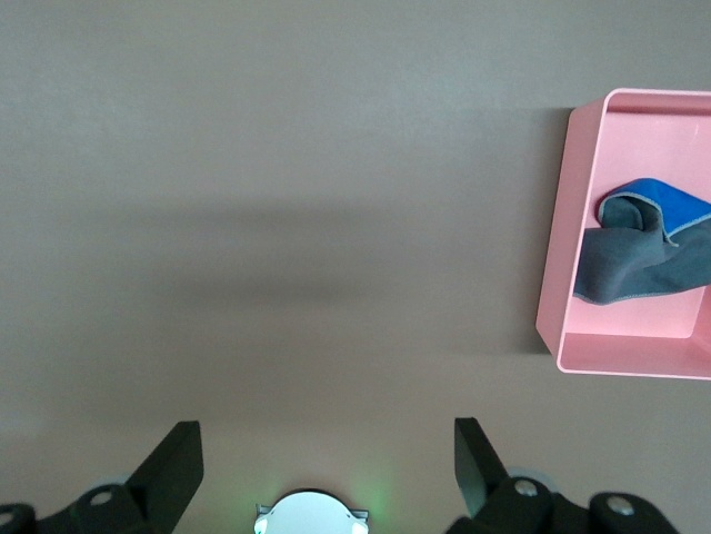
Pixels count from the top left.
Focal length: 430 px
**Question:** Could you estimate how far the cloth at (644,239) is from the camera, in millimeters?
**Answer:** 517 mm

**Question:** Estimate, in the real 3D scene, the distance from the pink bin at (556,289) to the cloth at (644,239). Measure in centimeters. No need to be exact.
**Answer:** 12 cm

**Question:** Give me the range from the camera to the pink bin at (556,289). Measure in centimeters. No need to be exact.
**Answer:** 54 cm

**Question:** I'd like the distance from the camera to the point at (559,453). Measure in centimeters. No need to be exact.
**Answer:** 67 cm

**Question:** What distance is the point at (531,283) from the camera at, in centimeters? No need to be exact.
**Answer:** 59 cm

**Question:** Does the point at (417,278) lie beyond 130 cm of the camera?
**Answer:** No

